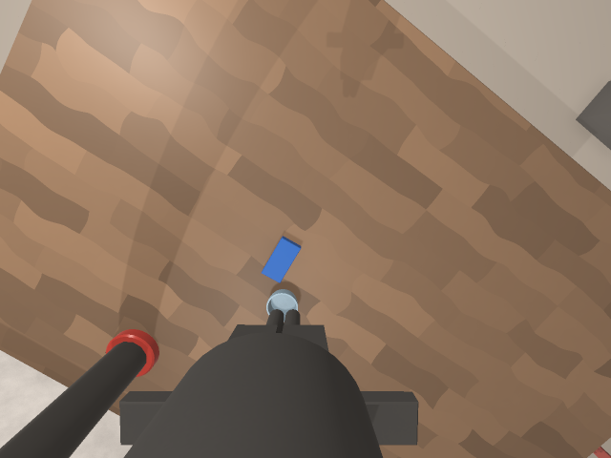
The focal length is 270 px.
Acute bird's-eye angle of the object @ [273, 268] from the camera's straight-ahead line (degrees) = 27
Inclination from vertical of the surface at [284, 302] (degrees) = 90
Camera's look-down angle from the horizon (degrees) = 78
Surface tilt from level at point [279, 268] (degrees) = 0
